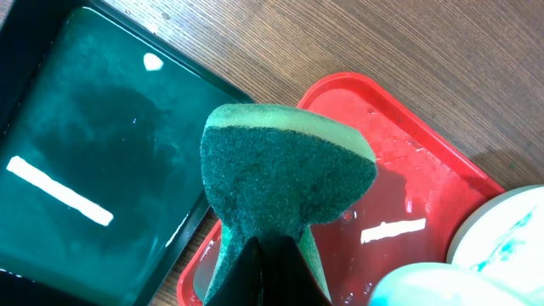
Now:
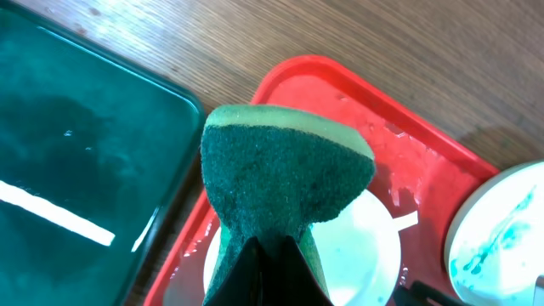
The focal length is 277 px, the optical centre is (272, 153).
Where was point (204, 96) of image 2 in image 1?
[252, 99]
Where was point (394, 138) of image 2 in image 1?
[414, 151]
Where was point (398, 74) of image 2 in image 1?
[423, 95]
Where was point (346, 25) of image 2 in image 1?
[383, 47]
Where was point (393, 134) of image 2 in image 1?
[414, 148]
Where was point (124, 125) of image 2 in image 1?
[179, 118]
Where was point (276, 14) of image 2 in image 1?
[323, 31]
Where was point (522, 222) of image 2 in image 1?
[519, 238]
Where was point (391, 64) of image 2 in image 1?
[418, 85]
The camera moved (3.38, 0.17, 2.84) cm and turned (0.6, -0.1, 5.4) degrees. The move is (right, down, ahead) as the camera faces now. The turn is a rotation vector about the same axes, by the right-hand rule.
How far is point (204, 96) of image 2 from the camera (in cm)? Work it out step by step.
In image 1: (252, 99)
Lens distortion: small
With the camera's turn undone = (252, 99) rotated by (-0.6, 0.1, -5.4) degrees = (248, 104)
Parallax in x = 248 − 204 = 44 px
Pixels from centre = 248 − 272 = -24 px
Depth = (focal length × move right − pixels from centre × move ahead) ÷ parallax = (277 × 3.38 − (-24) × 2.84) ÷ 44 = (936.26 − (-68.16)) ÷ 44 = 1004.42 ÷ 44 = 22.8 cm
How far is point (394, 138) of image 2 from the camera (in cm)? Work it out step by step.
In image 1: (414, 151)
Lens distortion: small
With the camera's turn undone = (414, 151) rotated by (-0.6, 0.1, -5.4) degrees = (414, 141)
Parallax in x = 414 − 394 = 20 px
Pixels from centre = 414 − 272 = 142 px
Depth = (focal length × move right − pixels from centre × move ahead) ÷ parallax = (277 × 3.38 − 142 × 2.84) ÷ 20 = (936.26 − 403.28) ÷ 20 = 532.98 ÷ 20 = 26.6 cm
